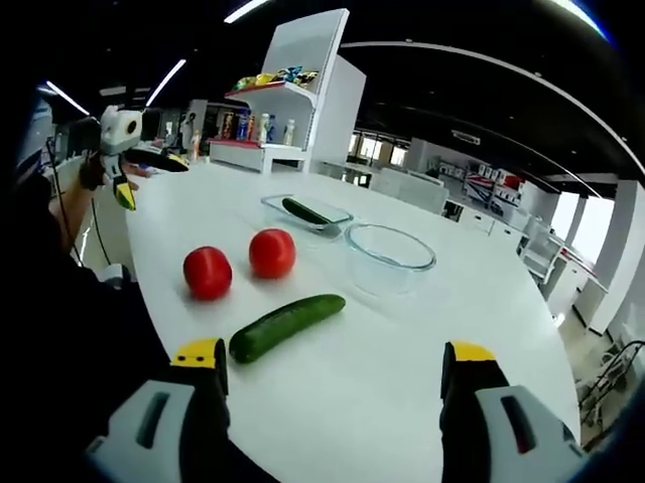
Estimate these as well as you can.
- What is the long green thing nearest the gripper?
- It is a cucumber.
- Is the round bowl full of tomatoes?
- No, it's empty.
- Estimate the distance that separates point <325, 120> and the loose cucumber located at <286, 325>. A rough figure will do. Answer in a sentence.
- I'd say 3162 mm.
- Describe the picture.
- A gripper with yellow-tipped fingers faces a white table holding two tomatoes, a cucumber, a round glass bowl and a glass dish with another cucumber in it, with a small shelf of snacks and drinks behind, in a large room.
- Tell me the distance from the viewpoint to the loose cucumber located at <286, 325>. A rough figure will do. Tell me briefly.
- 203 mm from the camera.
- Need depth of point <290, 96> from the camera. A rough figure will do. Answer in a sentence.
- Its depth is about 1059 mm.
